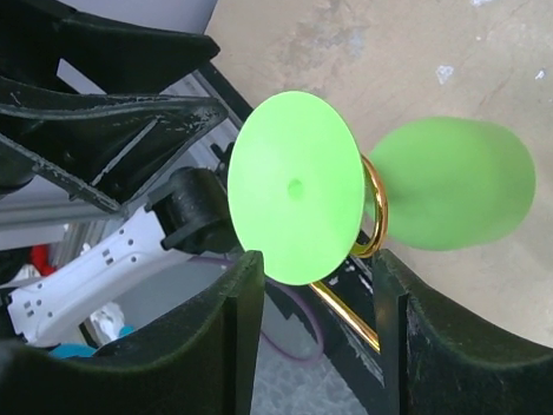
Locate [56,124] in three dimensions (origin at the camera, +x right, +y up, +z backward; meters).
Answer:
(-0.105, 0.040, -0.230)

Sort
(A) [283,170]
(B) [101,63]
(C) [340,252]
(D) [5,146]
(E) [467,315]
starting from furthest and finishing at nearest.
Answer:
(B) [101,63], (D) [5,146], (A) [283,170], (C) [340,252], (E) [467,315]

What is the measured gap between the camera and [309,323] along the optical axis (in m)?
0.559

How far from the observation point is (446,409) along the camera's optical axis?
5.9 cm

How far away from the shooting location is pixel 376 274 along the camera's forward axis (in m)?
0.135

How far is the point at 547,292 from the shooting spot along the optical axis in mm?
369

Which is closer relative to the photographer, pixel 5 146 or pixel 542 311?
pixel 5 146

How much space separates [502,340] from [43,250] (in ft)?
4.054

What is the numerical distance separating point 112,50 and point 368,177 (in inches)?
7.67

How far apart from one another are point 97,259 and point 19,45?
0.280 m

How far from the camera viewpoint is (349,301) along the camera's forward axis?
0.519m

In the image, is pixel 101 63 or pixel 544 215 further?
pixel 544 215

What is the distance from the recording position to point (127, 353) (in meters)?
0.072

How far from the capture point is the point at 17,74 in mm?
250

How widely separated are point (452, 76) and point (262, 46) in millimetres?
258

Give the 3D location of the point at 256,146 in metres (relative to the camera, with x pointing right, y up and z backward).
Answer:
(-0.008, 0.025, -0.192)

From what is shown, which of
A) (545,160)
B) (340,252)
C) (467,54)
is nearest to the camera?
(340,252)

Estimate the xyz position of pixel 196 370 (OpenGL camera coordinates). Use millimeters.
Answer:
(-12, -24, -69)

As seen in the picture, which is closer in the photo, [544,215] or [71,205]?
[544,215]

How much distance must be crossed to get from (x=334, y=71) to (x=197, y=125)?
0.973 ft

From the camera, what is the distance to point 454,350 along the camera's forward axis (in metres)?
0.067

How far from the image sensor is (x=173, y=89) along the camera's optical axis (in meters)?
0.713

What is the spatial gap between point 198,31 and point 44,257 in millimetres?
739
